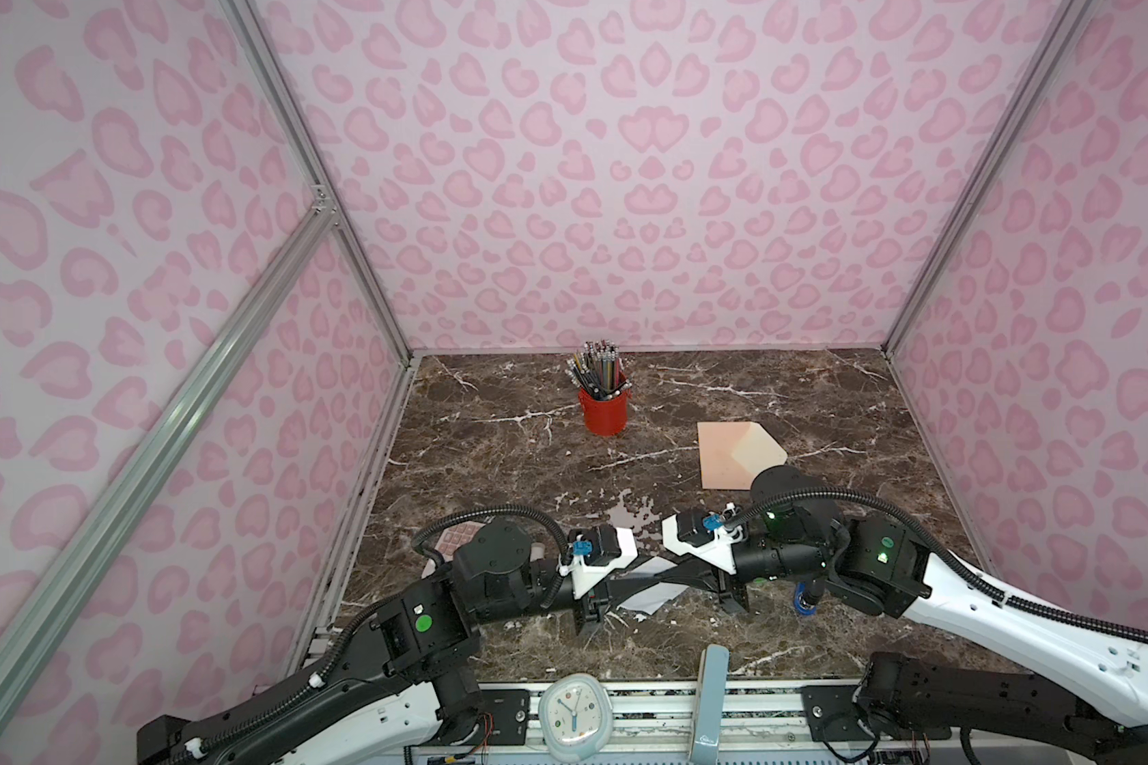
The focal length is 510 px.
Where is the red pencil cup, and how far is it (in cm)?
(602, 422), 108.6 cm
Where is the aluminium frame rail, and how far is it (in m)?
(644, 718), 0.758 m
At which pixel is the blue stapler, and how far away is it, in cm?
(804, 609), 84.4 cm
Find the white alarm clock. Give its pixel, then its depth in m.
(576, 712), 0.727 m
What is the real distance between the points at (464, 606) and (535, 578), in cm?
7.6
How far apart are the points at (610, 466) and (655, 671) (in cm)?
37.7
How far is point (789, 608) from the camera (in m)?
0.850
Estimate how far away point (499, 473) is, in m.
1.020
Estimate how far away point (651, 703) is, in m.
0.775
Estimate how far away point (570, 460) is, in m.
1.040
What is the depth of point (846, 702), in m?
0.757
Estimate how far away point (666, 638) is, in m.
0.821
